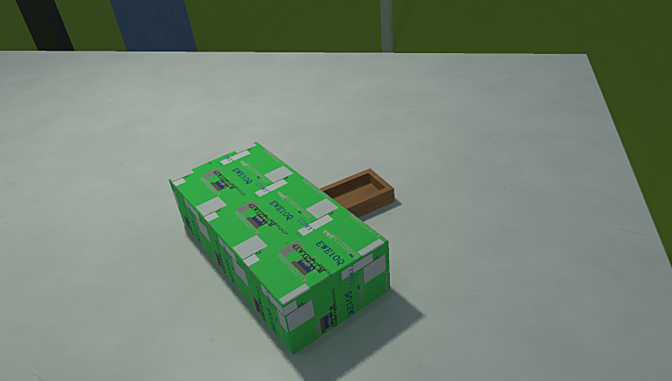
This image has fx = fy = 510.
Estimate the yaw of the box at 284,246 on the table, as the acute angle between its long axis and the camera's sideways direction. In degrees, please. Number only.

53

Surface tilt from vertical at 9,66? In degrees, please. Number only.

90

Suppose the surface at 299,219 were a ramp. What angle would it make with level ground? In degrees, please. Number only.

0

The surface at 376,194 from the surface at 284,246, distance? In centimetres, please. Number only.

15

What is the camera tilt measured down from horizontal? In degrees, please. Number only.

36

